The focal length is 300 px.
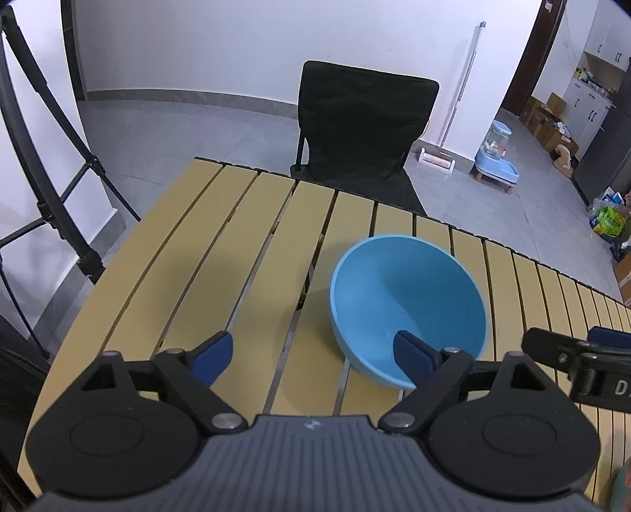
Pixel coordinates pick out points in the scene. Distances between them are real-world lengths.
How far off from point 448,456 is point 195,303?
0.276 m

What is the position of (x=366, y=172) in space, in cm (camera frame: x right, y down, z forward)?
(13.6, -25.7, 78.7)

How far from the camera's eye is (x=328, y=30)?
3.536 ft

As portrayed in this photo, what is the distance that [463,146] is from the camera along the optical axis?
134.1 centimetres

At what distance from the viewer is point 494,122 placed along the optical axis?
1.232 metres

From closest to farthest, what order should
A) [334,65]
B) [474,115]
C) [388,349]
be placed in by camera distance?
[388,349] < [334,65] < [474,115]

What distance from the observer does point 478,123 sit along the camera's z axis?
120.8 cm

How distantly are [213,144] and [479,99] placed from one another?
132.7cm

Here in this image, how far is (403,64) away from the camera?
44.08 inches

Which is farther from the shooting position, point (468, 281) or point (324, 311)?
point (324, 311)

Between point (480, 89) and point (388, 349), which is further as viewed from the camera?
point (480, 89)

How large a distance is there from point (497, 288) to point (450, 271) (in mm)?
138

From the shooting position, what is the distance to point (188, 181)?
0.385 metres

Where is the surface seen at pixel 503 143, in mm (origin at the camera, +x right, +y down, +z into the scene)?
(1002, -653, 1263)

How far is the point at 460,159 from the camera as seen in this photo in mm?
1392

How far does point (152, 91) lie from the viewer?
1513 millimetres

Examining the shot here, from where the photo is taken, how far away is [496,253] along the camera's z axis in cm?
38.6

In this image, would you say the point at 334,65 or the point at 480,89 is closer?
the point at 334,65

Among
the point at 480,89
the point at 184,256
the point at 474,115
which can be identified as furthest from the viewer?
the point at 474,115

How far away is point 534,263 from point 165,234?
548 mm

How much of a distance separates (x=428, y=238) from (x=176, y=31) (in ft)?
6.029

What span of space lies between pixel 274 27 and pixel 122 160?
3.318 feet

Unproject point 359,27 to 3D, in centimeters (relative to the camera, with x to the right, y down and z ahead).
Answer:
(19.1, -110.1, 103.2)
